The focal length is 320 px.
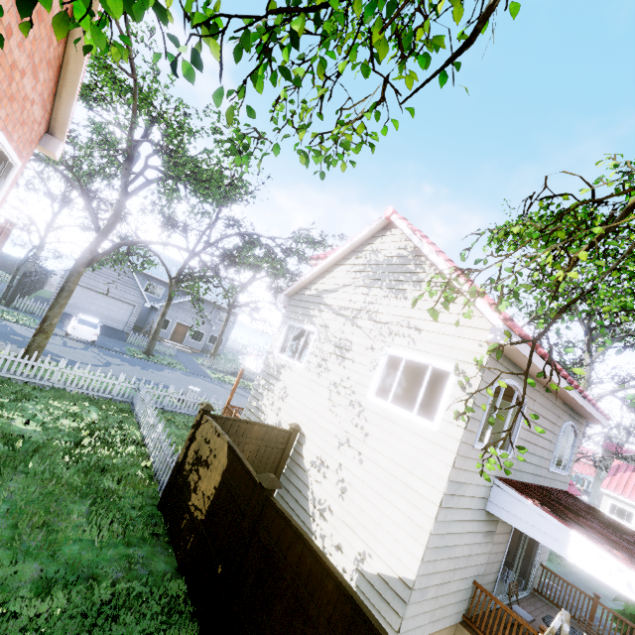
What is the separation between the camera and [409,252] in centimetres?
887

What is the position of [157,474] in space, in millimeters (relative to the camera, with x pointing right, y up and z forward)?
(-4239, -4160, 8398)

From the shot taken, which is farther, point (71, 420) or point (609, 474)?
point (609, 474)

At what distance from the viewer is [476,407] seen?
6.21 meters

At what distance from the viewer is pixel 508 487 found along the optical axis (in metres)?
6.88

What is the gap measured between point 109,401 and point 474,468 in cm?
1274

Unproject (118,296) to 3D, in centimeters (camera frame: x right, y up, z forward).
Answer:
(-1697, 182, 2708)

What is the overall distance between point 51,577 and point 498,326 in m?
8.45

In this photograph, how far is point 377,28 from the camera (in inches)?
100

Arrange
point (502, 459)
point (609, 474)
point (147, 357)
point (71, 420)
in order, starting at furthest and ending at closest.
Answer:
point (609, 474) → point (147, 357) → point (71, 420) → point (502, 459)

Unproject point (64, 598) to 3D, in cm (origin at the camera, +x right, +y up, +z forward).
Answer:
(-359, -399, 451)

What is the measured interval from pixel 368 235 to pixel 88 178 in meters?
14.4

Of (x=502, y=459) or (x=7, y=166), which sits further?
(x=502, y=459)

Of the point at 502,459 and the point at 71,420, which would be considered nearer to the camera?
the point at 502,459

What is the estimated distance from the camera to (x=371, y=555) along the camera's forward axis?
255 inches

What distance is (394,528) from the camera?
633 cm

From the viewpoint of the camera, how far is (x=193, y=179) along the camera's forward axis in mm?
14492

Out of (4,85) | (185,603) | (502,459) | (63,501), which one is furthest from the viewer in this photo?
(502,459)

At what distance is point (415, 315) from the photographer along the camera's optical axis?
25.9 feet

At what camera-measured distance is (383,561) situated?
626 centimetres

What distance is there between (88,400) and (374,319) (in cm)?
1089

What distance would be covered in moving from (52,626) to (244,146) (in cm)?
677

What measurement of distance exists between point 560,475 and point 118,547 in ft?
39.5
